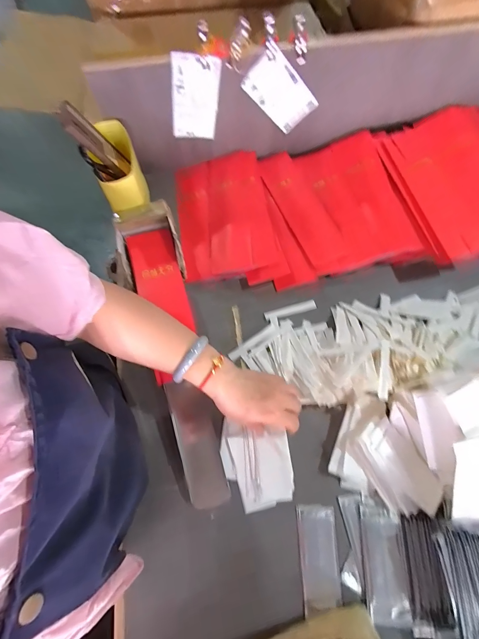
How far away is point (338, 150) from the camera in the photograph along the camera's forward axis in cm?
60.7

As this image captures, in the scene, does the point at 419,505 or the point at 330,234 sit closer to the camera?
the point at 419,505

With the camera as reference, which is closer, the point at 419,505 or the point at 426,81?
the point at 419,505

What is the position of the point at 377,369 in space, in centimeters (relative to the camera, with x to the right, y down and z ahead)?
(19.2, 7.1, 42.0)

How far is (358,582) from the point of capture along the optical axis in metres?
0.38

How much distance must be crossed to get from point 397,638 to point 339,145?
770mm

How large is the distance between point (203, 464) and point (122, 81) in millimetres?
865

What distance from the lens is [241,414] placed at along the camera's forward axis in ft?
1.23

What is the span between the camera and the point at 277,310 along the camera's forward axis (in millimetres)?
524

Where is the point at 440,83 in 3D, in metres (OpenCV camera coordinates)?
(0.367, -0.431, 0.563)

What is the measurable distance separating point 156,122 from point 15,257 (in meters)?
0.43

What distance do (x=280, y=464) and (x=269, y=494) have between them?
0.138 feet

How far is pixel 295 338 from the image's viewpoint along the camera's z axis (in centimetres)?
49.4

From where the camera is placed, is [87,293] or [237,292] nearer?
[87,293]

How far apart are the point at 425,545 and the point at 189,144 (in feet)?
2.48

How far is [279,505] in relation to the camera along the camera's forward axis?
1.366ft

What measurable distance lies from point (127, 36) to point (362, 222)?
802 mm

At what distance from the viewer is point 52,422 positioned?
0.22 metres

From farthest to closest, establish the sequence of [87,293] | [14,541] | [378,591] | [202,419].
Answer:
[202,419]
[378,591]
[87,293]
[14,541]

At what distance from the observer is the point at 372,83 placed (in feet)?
1.80

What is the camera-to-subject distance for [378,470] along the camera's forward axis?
1.338 ft

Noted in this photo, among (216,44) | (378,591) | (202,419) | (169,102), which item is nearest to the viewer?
(378,591)

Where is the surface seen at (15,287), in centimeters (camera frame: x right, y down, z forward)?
(-18.6, -2.6, 24.5)
